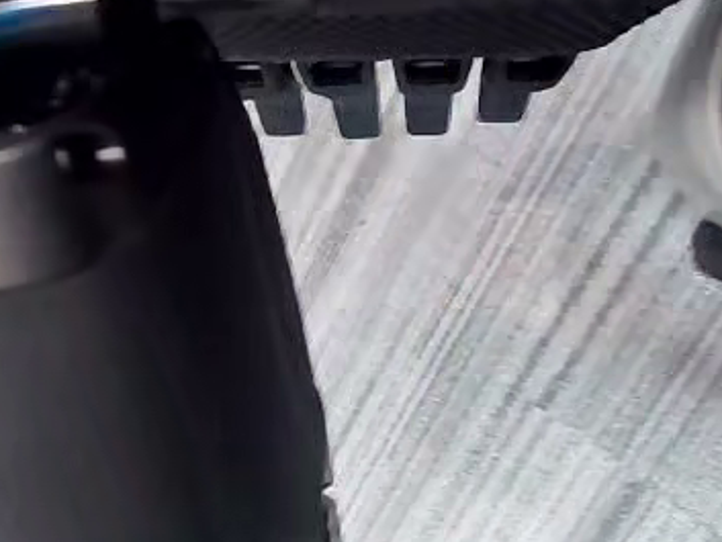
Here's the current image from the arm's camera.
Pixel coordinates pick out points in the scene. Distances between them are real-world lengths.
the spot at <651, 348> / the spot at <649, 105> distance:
0.211 meters.
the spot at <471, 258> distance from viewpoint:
0.610 meters.
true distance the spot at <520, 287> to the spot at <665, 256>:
0.127 meters.
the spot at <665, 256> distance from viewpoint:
0.528 meters.
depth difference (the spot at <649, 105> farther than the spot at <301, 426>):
0.465 meters.
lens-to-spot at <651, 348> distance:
0.537 meters.
